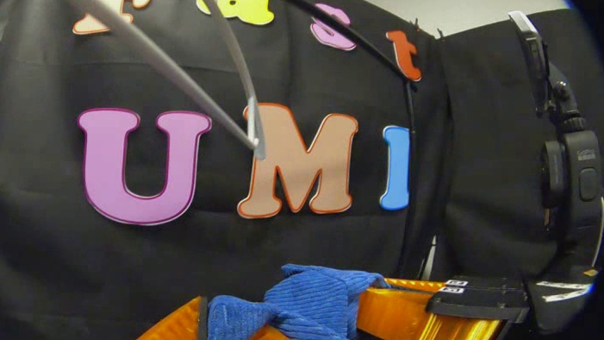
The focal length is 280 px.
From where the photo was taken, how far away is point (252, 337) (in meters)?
0.098

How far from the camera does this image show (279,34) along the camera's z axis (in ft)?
2.274

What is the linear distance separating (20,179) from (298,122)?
2.222 feet

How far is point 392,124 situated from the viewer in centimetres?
83.1

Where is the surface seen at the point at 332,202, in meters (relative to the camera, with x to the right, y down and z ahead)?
(0.081, 0.092, 0.705)

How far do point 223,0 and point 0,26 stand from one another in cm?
64.3

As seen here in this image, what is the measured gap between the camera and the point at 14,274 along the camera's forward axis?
30.0cm

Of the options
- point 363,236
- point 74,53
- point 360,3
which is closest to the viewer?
point 74,53

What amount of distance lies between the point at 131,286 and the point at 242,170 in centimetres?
39.0

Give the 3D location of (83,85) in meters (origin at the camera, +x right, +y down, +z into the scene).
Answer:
(-0.471, -0.226, 0.445)

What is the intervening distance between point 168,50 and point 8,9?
1.735ft

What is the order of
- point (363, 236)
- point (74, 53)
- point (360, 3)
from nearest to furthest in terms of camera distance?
point (74, 53) < point (363, 236) < point (360, 3)

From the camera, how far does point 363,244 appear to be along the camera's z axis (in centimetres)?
72.4

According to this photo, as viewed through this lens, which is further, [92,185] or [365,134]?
[365,134]

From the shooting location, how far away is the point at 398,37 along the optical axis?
3.142ft

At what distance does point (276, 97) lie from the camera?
2.170 feet

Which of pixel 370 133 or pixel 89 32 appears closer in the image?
pixel 89 32

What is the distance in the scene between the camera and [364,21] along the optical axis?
903 mm

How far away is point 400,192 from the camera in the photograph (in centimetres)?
76.8

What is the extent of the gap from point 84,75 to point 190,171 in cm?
36.9

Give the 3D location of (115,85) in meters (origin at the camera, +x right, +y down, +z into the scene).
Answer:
(-0.400, -0.223, 0.485)

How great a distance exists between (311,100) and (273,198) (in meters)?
0.304

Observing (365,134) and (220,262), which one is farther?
(365,134)
